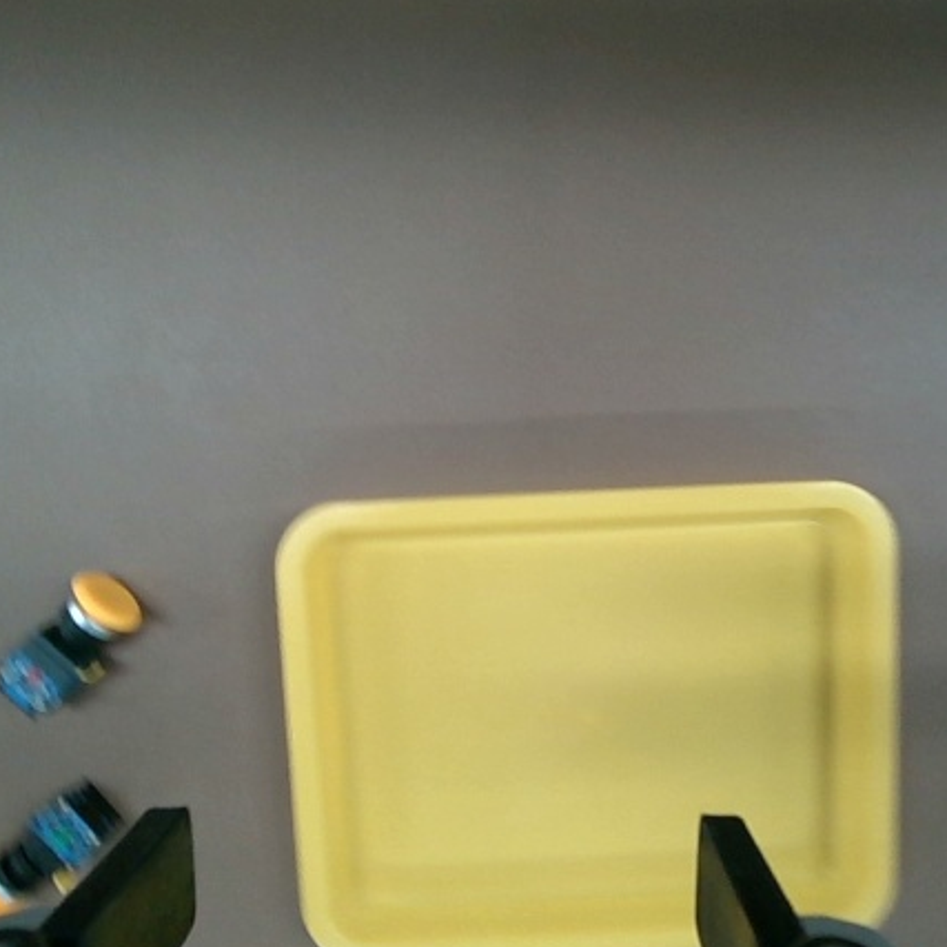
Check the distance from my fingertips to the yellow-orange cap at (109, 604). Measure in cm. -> 37.0
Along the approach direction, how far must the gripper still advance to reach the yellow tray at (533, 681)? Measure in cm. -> 32.6
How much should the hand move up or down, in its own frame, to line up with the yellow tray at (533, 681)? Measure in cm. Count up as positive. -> -7.2
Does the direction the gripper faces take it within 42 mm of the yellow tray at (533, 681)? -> no
